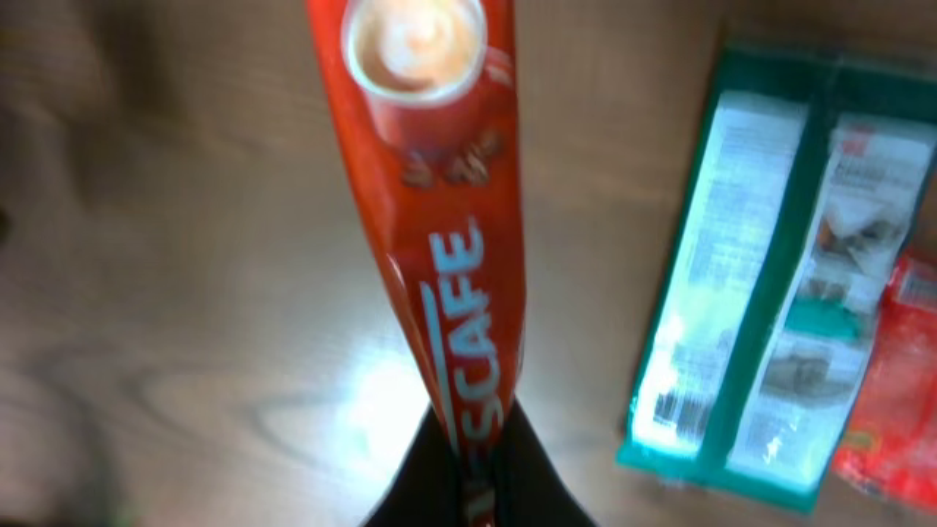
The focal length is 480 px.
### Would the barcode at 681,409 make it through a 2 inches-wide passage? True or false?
true

